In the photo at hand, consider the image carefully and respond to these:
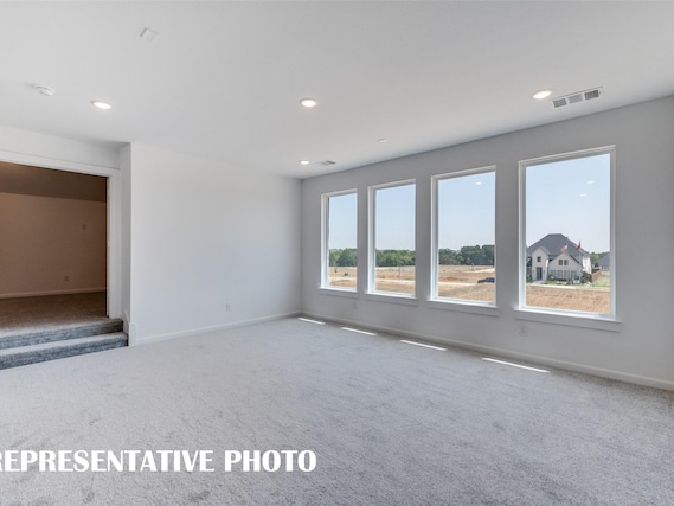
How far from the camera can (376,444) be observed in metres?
2.26

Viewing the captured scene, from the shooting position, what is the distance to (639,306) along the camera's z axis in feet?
10.9

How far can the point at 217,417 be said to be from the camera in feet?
8.61

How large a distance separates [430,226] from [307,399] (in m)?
3.04

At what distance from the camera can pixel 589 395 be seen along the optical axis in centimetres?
305

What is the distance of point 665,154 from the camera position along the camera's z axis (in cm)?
318

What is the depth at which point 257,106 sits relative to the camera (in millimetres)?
3339

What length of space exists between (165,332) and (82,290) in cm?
491

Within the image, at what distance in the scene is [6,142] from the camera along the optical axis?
4.01 m

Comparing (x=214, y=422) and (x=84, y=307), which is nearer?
(x=214, y=422)

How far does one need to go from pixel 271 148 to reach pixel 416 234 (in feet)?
7.86

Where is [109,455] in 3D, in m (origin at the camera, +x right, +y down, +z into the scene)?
(-1.41, 1.25, 2.12)

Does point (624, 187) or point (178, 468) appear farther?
point (624, 187)

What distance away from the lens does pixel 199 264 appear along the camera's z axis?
530 centimetres

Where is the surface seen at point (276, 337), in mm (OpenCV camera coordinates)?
(-888, 1233, 5059)

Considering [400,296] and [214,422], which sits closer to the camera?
[214,422]

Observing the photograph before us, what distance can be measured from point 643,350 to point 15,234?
10546mm

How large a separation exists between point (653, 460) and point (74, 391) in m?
4.39

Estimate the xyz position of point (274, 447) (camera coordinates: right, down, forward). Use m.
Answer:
(-0.41, 1.25, 2.22)

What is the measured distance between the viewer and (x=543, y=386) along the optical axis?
323cm

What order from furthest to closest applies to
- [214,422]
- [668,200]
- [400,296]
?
[400,296] → [668,200] → [214,422]

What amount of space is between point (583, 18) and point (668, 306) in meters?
2.66

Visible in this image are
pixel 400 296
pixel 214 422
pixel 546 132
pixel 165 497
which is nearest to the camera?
pixel 165 497
